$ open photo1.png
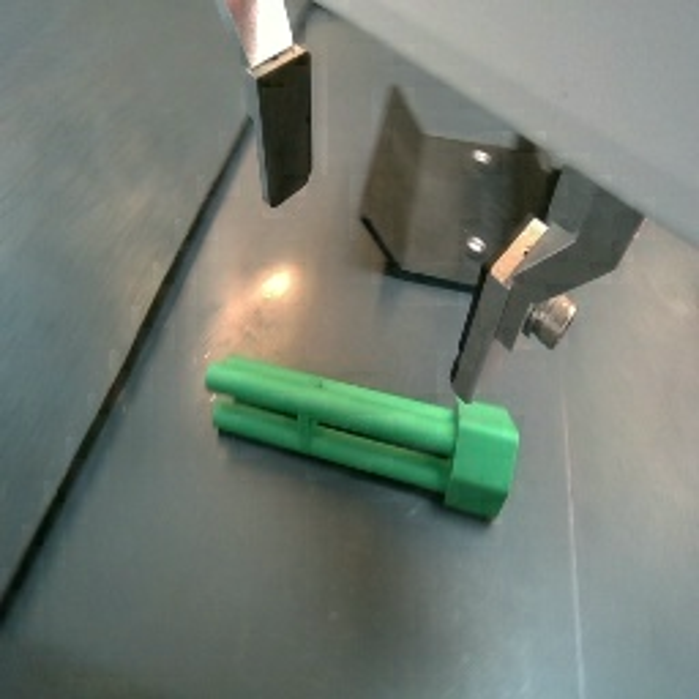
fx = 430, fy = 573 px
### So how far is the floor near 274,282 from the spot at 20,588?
approx. 18.0 cm

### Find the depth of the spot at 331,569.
approx. 20.0 cm

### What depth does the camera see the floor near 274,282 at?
approx. 28.5 cm

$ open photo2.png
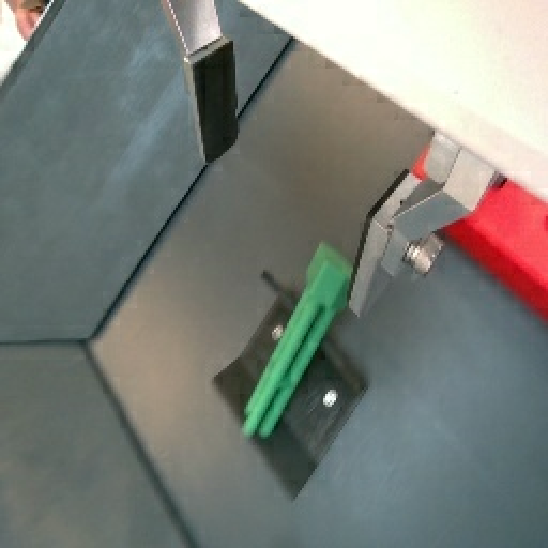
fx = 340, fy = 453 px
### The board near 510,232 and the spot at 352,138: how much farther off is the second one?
approx. 11.1 cm

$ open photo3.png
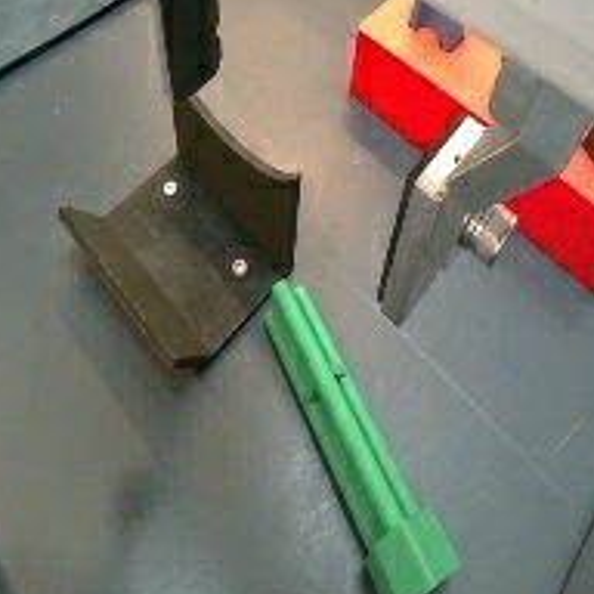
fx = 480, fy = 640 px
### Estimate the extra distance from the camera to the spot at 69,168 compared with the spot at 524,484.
approx. 7.2 cm

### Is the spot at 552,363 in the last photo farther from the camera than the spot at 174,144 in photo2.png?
no

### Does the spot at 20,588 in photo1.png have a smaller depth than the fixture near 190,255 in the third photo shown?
yes

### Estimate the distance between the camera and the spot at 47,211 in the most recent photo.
approx. 34.9 cm

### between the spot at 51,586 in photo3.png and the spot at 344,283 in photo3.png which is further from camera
the spot at 344,283 in photo3.png

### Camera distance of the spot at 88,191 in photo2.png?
approx. 41.1 cm

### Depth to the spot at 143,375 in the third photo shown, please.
approx. 30.3 cm

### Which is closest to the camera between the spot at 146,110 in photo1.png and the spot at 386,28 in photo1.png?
the spot at 386,28 in photo1.png

